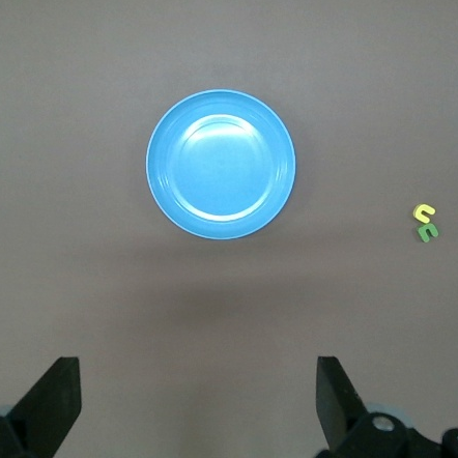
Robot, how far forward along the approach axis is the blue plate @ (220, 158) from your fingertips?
39.3 cm.
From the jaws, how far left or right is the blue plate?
Right: 0.3 cm.
